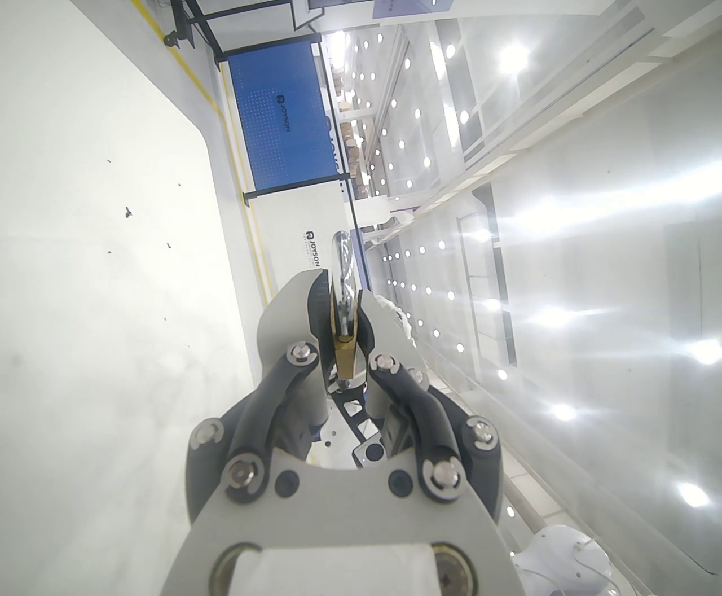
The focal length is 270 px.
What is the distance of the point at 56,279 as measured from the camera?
0.612ft

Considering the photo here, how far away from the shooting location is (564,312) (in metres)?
3.769

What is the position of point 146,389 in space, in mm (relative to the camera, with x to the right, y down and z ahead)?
(-207, 93, 263)

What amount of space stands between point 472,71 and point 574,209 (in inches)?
101.24

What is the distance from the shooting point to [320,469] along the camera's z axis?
61mm

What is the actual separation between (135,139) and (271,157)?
112.92 inches

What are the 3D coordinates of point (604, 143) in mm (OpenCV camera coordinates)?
(2988, -1807, 2924)

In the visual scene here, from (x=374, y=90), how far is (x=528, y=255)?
4.858 m

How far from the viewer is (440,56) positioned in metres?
4.383

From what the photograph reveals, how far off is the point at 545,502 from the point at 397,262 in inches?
226.83

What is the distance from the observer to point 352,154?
6820 mm

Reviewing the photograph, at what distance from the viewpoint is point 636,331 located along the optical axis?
9.948ft

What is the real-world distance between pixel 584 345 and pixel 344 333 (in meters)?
4.815

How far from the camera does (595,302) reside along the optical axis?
337.8 centimetres

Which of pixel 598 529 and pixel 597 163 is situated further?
pixel 598 529

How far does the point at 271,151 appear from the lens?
2792 mm

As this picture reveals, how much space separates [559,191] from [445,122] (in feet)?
7.643

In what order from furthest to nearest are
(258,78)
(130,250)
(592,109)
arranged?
(592,109)
(258,78)
(130,250)

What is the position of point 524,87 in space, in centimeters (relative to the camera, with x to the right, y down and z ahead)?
(225.6, -271.9, 329.1)

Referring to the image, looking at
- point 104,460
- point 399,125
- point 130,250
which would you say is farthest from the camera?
point 399,125

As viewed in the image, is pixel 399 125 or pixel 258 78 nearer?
pixel 258 78

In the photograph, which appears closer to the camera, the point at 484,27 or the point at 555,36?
the point at 555,36

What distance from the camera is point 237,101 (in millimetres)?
2705
